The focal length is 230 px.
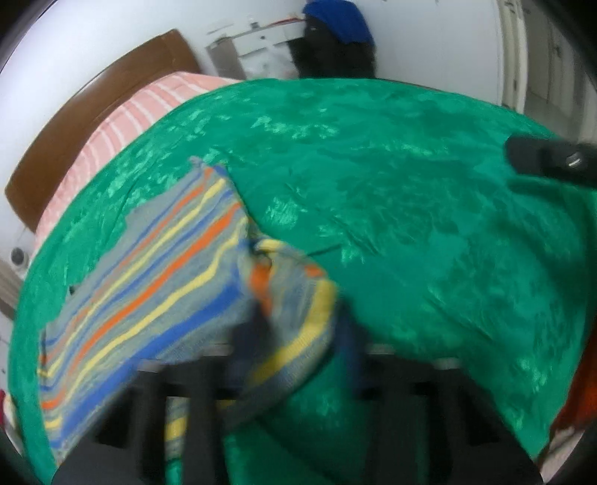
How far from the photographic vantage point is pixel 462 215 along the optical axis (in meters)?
0.10

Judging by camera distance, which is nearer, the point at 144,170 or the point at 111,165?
the point at 144,170

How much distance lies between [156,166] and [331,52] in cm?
165.6

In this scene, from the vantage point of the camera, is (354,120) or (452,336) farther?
(354,120)

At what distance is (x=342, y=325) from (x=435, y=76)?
207.2cm

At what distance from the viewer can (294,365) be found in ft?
0.29

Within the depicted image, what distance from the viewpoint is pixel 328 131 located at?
20.0cm

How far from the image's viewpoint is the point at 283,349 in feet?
0.31

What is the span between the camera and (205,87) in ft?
3.05

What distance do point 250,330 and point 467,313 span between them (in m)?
0.10

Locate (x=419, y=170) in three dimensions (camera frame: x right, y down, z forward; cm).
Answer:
(8.4, -5.2, 13.4)

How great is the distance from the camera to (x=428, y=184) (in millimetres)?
126

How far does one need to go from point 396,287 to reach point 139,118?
4.609 ft

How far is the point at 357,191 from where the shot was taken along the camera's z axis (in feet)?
0.45

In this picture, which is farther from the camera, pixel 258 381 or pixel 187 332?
pixel 187 332

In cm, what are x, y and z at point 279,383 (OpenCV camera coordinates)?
(-0.7, 5.8, 8.6)

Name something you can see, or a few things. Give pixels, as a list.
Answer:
- small striped knit garment (142, 269)

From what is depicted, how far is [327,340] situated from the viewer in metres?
0.09
